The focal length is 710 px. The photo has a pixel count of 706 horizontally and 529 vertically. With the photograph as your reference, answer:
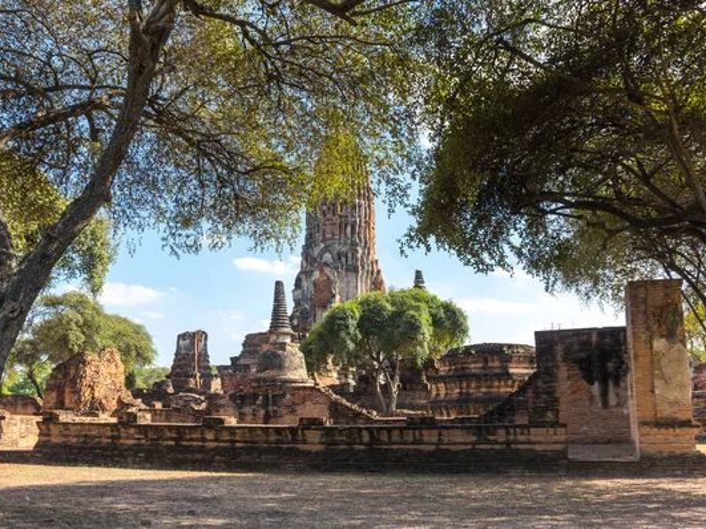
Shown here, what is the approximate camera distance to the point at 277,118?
11.2m

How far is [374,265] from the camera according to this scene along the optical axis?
7067 cm

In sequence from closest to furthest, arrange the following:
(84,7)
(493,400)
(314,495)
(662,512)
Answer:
1. (662,512)
2. (314,495)
3. (84,7)
4. (493,400)

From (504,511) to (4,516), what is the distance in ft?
16.2

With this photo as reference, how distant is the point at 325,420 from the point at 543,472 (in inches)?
149

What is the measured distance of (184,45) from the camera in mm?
10590

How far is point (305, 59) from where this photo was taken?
33.5ft

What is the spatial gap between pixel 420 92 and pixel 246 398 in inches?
577

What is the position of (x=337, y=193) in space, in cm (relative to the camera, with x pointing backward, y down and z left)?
(-1389, -138, 31)

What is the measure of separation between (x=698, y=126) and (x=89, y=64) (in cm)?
912

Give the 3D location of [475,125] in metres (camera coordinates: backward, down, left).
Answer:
(-10.17, -1.97, -1.74)

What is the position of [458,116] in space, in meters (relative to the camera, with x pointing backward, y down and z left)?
(-10.41, -2.16, -1.53)

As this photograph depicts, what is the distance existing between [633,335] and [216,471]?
295 inches

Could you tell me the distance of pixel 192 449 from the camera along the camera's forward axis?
43.3 feet

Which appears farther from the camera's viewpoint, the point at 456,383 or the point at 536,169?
the point at 456,383

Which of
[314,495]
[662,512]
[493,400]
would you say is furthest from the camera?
[493,400]

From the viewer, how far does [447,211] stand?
11638 mm

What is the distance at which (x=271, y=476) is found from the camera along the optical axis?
11673mm

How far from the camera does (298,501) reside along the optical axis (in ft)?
27.6

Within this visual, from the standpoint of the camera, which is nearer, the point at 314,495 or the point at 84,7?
the point at 314,495

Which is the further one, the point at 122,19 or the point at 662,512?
the point at 122,19

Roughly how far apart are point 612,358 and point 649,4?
29.4 feet

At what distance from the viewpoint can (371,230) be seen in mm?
71669
